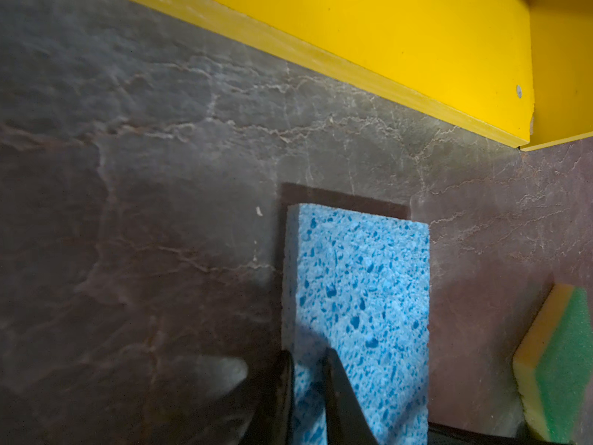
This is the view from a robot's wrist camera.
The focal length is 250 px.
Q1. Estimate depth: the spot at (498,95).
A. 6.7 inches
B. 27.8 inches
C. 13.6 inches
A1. A

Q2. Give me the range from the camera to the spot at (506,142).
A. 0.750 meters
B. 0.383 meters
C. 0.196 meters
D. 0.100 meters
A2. C

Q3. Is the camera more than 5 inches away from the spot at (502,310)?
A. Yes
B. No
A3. A

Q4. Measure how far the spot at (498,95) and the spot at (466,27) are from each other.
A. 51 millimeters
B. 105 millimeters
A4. A

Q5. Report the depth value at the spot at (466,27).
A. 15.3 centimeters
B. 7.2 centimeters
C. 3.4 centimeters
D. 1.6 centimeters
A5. A

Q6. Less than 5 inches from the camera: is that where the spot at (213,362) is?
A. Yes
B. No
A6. A

